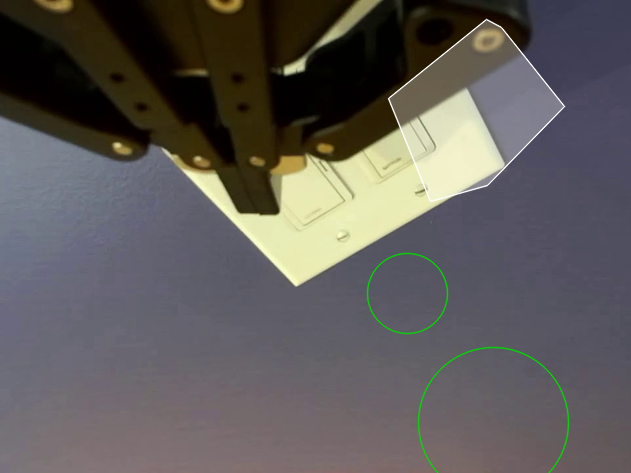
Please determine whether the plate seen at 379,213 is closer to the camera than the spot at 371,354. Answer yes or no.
yes
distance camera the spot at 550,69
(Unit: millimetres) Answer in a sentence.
The camera is 207 millimeters from the spot at 550,69.
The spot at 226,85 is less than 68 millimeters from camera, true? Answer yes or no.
no
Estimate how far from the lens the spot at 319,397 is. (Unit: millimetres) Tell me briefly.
308 millimeters or so.
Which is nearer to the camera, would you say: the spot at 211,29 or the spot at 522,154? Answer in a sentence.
The spot at 211,29 is closest.
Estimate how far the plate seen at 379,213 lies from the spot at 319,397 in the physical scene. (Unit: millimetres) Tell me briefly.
Close to 135 millimeters.
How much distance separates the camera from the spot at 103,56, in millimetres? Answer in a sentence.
I'd estimate 83 millimeters.
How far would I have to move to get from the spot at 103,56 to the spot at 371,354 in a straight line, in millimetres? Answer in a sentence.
They're about 239 millimeters apart.
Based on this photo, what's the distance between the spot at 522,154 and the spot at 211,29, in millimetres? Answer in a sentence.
That's roughly 190 millimeters.
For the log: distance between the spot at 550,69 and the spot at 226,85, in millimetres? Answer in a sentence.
It comes to 173 millimeters.
